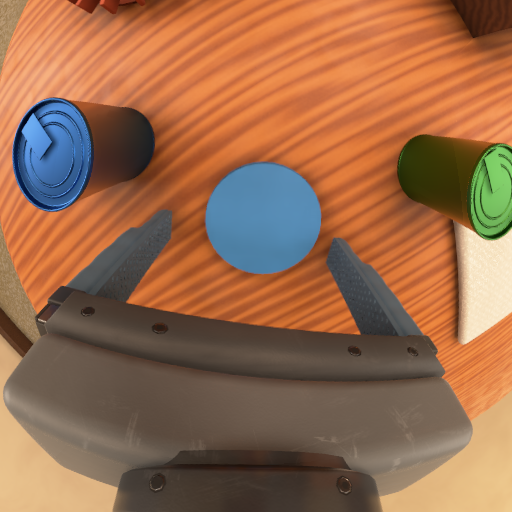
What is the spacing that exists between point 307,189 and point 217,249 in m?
0.08

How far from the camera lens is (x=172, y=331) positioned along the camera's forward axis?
0.229ft

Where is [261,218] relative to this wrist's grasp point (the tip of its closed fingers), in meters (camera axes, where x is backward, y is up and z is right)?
(0.010, 0.013, 0.007)

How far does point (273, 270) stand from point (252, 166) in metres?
0.09

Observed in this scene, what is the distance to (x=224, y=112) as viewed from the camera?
17.4cm

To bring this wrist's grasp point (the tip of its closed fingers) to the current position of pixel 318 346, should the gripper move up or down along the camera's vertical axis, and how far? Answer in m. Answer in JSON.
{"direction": "down", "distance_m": 0.042}

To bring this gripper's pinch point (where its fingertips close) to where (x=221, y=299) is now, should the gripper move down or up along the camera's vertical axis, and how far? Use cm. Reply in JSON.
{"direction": "down", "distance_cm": 5.5}

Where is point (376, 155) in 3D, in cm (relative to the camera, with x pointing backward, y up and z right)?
(-18.6, 8.0, 9.6)

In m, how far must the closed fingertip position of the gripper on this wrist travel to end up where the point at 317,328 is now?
0.12

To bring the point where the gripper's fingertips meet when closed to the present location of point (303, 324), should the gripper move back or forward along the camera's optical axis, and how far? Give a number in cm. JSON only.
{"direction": "forward", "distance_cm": 4.8}

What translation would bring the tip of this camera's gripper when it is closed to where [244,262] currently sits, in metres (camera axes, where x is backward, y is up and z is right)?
(-0.006, -0.020, -0.006)

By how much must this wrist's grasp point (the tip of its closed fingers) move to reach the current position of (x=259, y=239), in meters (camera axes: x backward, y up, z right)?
(0.003, -0.002, 0.006)

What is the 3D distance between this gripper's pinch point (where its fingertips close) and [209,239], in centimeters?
3.6

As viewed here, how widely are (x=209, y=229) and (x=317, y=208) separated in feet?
0.28

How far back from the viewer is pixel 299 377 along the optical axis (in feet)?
0.21

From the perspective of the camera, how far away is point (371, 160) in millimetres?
188

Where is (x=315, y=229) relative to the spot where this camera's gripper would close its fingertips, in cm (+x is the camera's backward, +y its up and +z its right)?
(0.6, 0.6, 4.9)

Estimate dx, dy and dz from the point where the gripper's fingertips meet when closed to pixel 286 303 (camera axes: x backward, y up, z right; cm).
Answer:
(-3.7, -5.9, 3.2)

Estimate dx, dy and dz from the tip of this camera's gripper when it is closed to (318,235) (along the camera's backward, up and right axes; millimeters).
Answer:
(-8, 2, 55)

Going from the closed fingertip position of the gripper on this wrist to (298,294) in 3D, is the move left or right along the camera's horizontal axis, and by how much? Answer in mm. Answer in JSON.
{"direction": "right", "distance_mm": 42}
